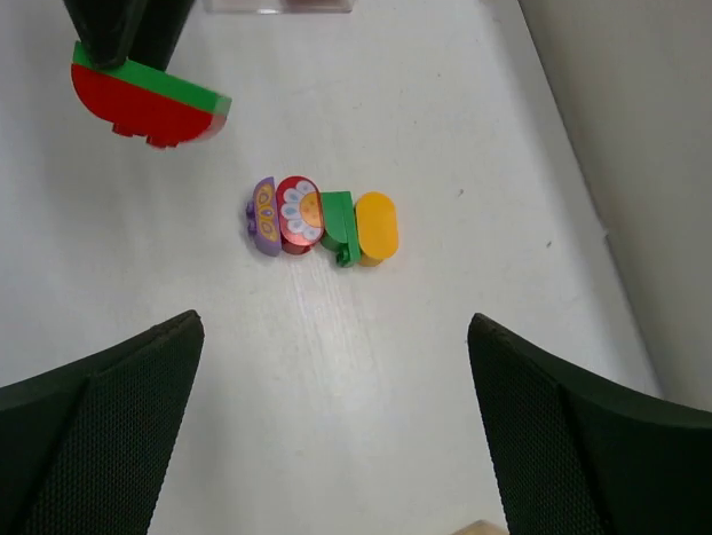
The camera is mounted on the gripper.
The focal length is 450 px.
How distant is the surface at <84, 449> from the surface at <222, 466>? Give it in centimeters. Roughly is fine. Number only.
30

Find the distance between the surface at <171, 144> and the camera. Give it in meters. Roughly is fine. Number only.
0.21

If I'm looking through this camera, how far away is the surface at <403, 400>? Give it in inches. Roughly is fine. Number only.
16

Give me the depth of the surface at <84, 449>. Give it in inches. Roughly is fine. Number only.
3

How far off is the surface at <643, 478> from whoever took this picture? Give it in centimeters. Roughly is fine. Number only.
6

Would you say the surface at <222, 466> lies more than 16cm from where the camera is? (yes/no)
Yes

